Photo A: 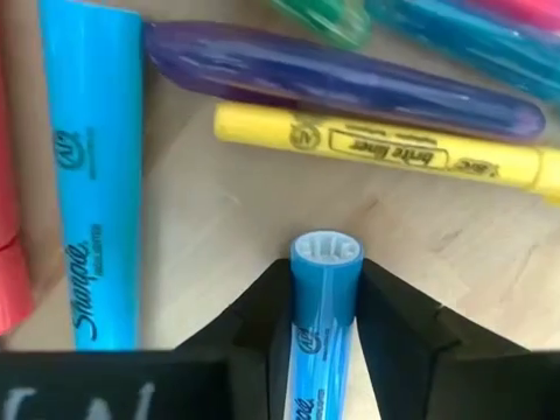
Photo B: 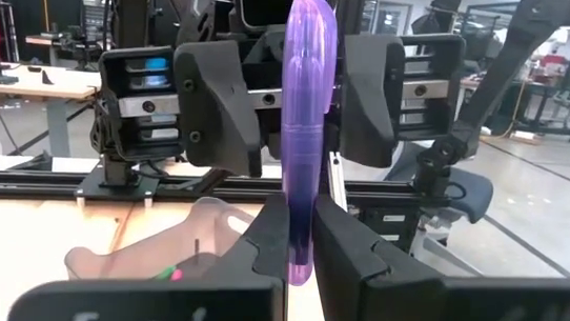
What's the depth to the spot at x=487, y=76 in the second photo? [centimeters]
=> Approximately 63.7 cm.
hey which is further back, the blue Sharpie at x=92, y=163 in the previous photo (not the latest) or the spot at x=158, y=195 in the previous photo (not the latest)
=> That would be the spot at x=158, y=195 in the previous photo (not the latest).
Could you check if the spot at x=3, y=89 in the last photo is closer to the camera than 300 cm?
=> yes
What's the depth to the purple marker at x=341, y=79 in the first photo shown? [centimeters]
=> About 7.9 cm.
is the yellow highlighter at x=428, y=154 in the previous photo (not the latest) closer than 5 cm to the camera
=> no
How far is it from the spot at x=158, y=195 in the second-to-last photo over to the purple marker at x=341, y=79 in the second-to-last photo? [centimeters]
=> Looks like 5.5 cm.
